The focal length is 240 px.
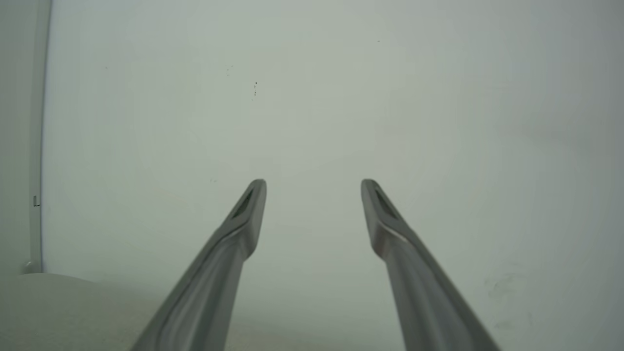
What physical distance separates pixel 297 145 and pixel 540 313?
2.264ft

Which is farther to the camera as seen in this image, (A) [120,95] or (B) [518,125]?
(A) [120,95]

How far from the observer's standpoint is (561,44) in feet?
1.550

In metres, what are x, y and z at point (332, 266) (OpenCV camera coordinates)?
(0.052, 0.232, 0.590)

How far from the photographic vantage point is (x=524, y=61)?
1.615 feet

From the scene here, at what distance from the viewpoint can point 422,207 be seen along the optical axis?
550 mm

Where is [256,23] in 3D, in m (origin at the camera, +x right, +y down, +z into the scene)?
(-0.142, -0.386, 0.605)

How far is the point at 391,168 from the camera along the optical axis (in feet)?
1.837

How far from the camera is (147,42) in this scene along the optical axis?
2.182 ft

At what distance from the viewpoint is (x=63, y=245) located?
0.754m

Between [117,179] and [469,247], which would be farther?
[117,179]

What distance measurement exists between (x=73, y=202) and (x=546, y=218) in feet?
4.301

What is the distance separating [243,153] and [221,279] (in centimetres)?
58.4

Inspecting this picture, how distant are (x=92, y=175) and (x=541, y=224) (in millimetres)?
1220

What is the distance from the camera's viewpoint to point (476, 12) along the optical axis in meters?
0.502

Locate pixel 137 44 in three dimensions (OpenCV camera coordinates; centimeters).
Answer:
(-50.6, -37.6, 67.1)

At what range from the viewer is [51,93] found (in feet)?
2.421

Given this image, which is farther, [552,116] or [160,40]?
[160,40]

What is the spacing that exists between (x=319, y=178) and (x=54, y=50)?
0.972 metres

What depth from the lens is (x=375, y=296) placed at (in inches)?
22.56

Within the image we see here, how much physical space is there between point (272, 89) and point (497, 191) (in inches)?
22.87
